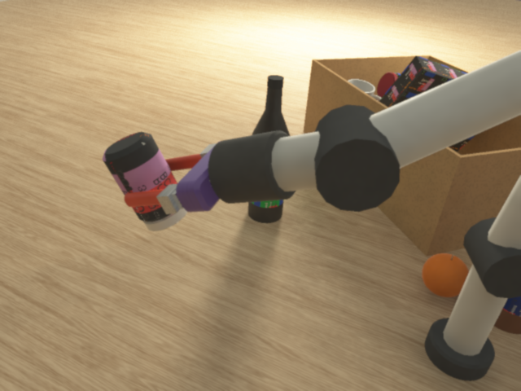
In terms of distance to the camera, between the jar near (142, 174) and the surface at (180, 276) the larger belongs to the surface at (180, 276).
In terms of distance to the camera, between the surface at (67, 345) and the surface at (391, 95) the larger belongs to the surface at (391, 95).
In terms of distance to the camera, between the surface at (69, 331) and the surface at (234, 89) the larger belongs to the surface at (234, 89).
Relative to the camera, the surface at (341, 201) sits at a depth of 373 millimeters.
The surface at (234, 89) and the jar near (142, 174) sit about 1175 millimeters from each other.
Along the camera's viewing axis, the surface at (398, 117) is 370 millimeters out.
